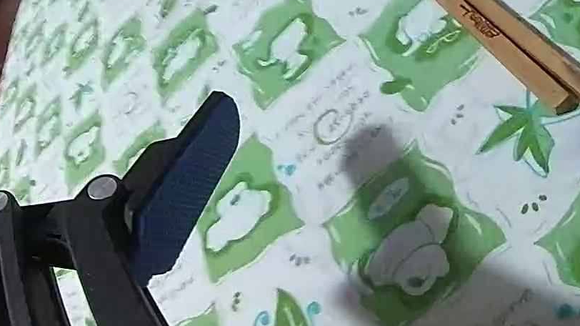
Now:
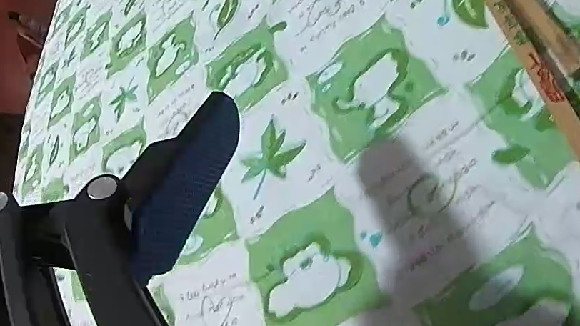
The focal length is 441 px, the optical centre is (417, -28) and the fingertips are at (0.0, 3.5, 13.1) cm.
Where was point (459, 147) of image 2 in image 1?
[355, 83]
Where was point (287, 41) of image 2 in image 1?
[218, 20]
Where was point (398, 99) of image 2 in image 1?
[306, 52]
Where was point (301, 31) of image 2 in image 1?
[229, 9]
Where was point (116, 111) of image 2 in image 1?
[75, 105]
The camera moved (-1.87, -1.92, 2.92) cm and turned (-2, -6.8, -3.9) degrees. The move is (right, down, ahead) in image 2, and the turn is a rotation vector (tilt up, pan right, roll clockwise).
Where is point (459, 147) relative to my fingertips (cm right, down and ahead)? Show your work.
Same point in image 1: (355, 83)
Lens distortion: small
With the camera's turn undone = (355, 83) rotated by (2, 6.8, 3.9) degrees = (401, 63)
Disparity in y = 63 - 147 = -84 px
Pixels from centre = 63 - (-28) = 91 px
Depth = (focal length × move down - pixels from centre × move ahead) / disparity = (441 × (-1.92) - 91 × 2.92) / (-84) = (-846.72 - 265.72) / (-84) = -1112.44 / (-84) = 13.2 cm
Right of the camera ≈ 1.3 cm
Down from the camera ≈ 5.5 cm
Offset = (right, down, depth) - fingertips = (1.3, 5.5, 13.2) - (0.0, 3.5, 13.1) = (1.3, 2.0, 0.1) cm
Between the fingers? no
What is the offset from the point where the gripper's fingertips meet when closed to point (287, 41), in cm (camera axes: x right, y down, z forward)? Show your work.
Same point in image 1: (218, 20)
Lens distortion: large, but it mostly cancels out here
With the camera's turn undone = (218, 20) rotated by (2, 6.8, 3.9) degrees = (276, -9)
Disparity in y = -9 - 41 = -50 px
Pixels from centre = -9 - (-28) = 19 px
Depth = (focal length × move down - pixels from centre × move ahead) / disparity = (441 × (-1.92) - 19 × 2.92) / (-50) = (-846.72 - 55.48) / (-50) = -902.2 / (-50) = 18.0 cm
Right of the camera ≈ -5.5 cm
Down from the camera ≈ 2.9 cm
Offset = (right, down, depth) - fingertips = (-5.5, 2.9, 18.0) - (0.0, 3.5, 13.1) = (-5.5, -0.6, 4.9) cm
Between the fingers? no
